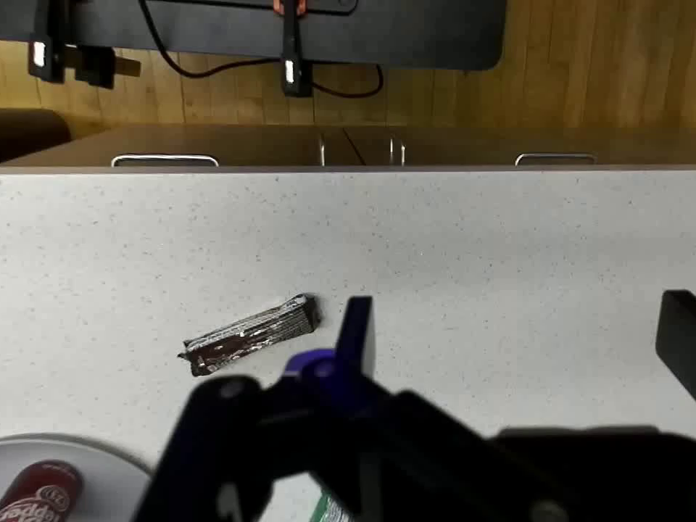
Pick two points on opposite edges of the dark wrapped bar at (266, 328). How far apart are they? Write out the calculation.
True size ≈ 12.5 cm
Opposite edges: (188, 361), (319, 307)
Size in the image = √((319 − 188)² + (361 − 307)²) = 142 px
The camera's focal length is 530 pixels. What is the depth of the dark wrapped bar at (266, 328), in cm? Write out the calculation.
Distance from the camera = focal length × true size ÷ size in the image = 530 × 12.5 ÷ 142 = 46.7 cm
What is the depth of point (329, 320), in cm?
51.1
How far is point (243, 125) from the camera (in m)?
1.28
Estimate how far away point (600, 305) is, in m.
0.57
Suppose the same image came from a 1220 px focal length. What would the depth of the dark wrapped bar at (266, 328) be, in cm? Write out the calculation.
Distance from the camera = focal length × true size ÷ size in the image = 1220 × 12.5 ÷ 142 = 107.4 cm
